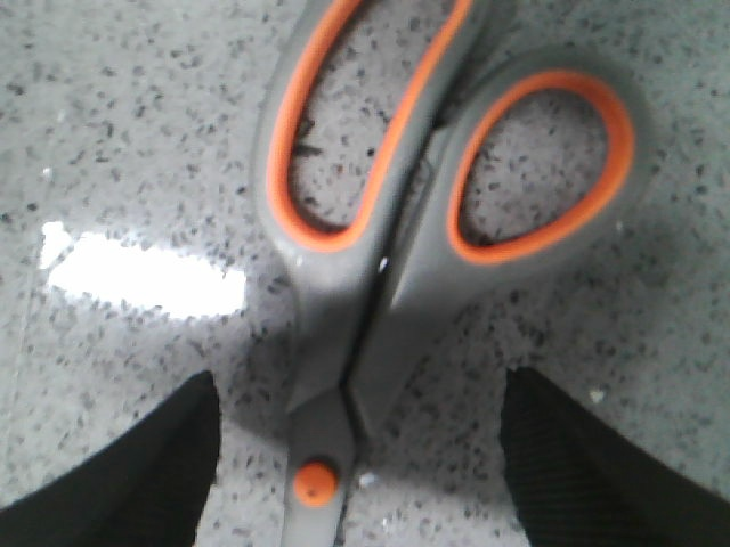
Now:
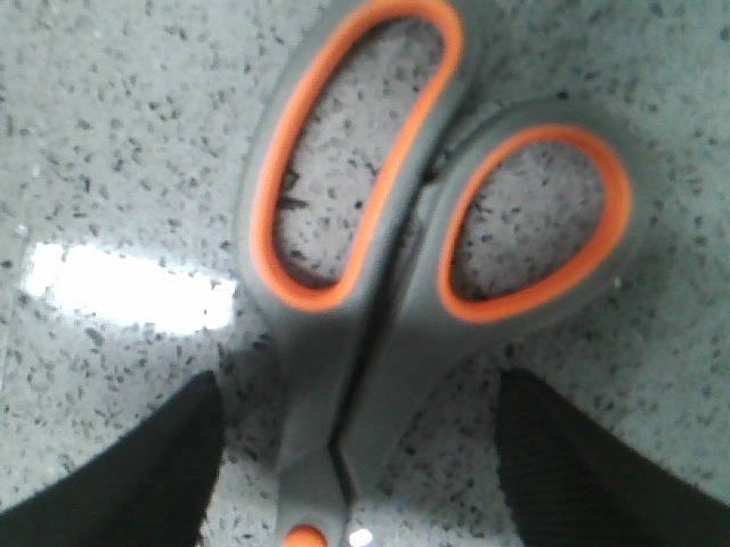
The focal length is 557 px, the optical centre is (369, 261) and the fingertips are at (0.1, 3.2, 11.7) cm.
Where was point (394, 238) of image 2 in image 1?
[404, 182]
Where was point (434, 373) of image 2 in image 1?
[441, 315]
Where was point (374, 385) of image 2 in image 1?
[384, 326]
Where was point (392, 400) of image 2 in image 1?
[401, 340]
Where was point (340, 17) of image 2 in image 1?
out of view
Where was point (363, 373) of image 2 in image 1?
[373, 315]
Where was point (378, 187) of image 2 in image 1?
[389, 131]
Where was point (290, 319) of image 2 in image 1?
[304, 260]
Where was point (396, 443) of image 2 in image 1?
[404, 384]
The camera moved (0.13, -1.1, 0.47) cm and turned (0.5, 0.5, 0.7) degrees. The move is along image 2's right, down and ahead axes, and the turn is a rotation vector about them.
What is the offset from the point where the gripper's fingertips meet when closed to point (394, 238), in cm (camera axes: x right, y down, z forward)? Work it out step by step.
Same point in image 1: (404, 182)
Lens distortion: small
With the camera's turn undone = (404, 182) rotated by (-0.5, -0.5, -0.7) degrees = (398, 187)
Disparity in y = 187 - 238 = -51 px
Pixels from centre = 187 - 261 = -74 px
Depth = (focal length * move down - pixels from centre * move ahead) / disparity = (557 * (-1.1) - (-74) * 0.47) / (-51) = (-612.7 - (-34.78)) / (-51) = -577.92 / (-51) = 11.3 cm
Right of the camera = (x - centre x) * depth / focal length = (394 - 369) * 11.3 / 557 = 0.5 cm
Down from the camera = (y - centre y) * depth / focal length = (238 - 261) * 11.3 / 557 = -0.5 cm
Offset = (right, down, depth) - fingertips = (0.5, -0.5, 11.3) - (0.1, 3.2, 11.7) = (0.4, -3.7, -0.4) cm
Between the fingers? no
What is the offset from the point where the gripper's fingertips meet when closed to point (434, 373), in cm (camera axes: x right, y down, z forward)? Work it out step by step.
Same point in image 1: (441, 315)
Lens distortion: small
With the camera's turn undone = (441, 315) rotated by (-0.5, -0.5, -0.7) degrees = (437, 319)
Disparity in y = 319 - 373 = -54 px
Pixels from centre = 319 - 261 = 58 px
Depth = (focal length * move down - pixels from centre * move ahead) / disparity = (557 * (-1.1) - 58 * 0.47) / (-54) = (-612.7 - 27.26) / (-54) = -639.96 / (-54) = 11.9 cm
Right of the camera = (x - centre x) * depth / focal length = (434 - 369) * 11.9 / 557 = 1.4 cm
Down from the camera = (y - centre y) * depth / focal length = (373 - 261) * 11.9 / 557 = 2.4 cm
Offset = (right, down, depth) - fingertips = (1.4, 2.4, 11.9) - (0.1, 3.2, 11.7) = (1.3, -0.8, 0.2) cm
Between the fingers? yes
